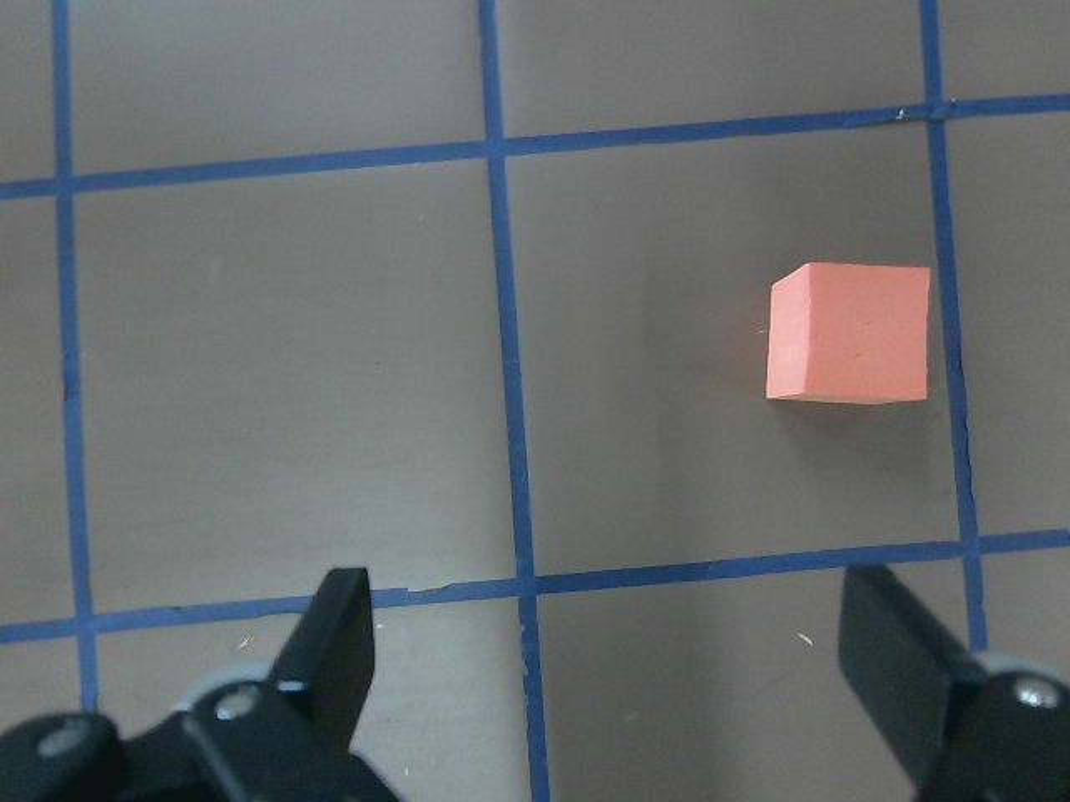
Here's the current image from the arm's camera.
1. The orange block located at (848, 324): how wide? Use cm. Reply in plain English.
For the orange block located at (848, 324), the width is 7.9 centimeters.
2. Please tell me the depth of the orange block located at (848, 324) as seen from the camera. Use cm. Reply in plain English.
Measured from the camera, the orange block located at (848, 324) is 37.5 centimeters away.
